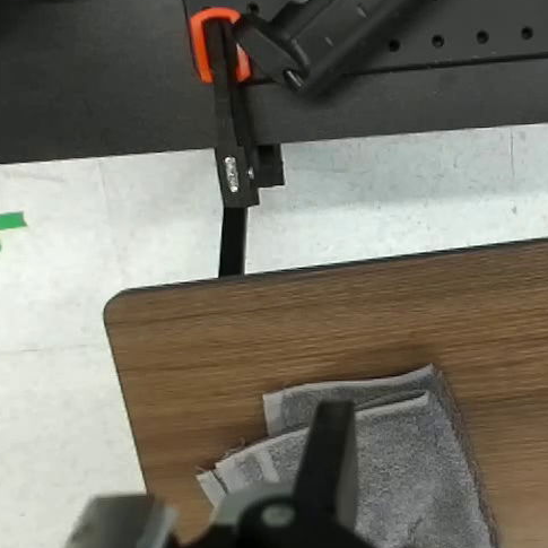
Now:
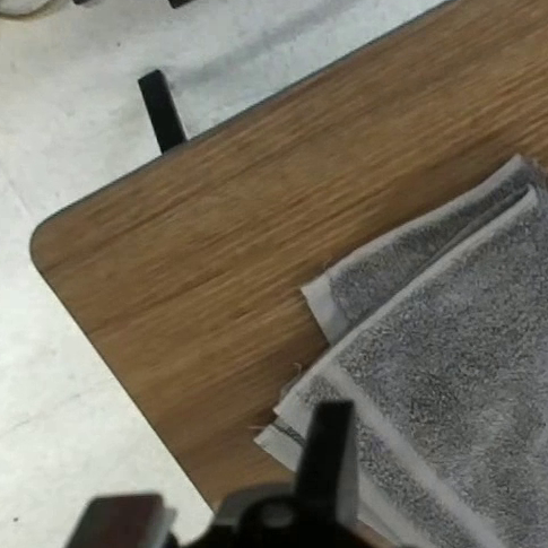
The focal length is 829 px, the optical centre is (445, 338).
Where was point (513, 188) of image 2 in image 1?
[418, 386]
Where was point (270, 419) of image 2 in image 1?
[211, 468]
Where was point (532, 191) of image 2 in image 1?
[427, 395]
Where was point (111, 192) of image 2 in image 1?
[167, 292]
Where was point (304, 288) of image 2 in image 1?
[265, 395]
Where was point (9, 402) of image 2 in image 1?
[28, 329]
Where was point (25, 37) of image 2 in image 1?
hidden
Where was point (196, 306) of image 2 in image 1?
[192, 379]
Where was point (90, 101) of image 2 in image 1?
hidden
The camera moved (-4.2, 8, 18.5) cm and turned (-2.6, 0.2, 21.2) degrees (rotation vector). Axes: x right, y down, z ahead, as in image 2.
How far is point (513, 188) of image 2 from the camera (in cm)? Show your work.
Match in image 1: (418, 386)
Lens distortion: small
Without the rotation = (418, 386) rotated by (2.6, -0.2, -21.2) degrees = (427, 356)
Parallax in y = 356 - 188 = 168 px
Pixels from centre = 356 - 338 = 18 px
Depth = (focal length * move down - pixels from centre * move ahead) / parallax = (829 * 8 - 18 * 18.5) / 168 = (6632 - 333) / 168 = 6299 / 168 = 37.5 cm
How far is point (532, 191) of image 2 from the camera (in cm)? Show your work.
Match in image 1: (427, 395)
Lens distortion: small
Without the rotation = (427, 395) rotated by (2.6, -0.2, -21.2) degrees = (439, 361)
Parallax in y = 361 - 191 = 170 px
Pixels from centre = 361 - 338 = 23 px
Depth = (focal length * move down - pixels from centre * move ahead) / parallax = (829 * 8 - 23 * 18.5) / 170 = (6632 - 425.5) / 170 = 6206.5 / 170 = 36.5 cm
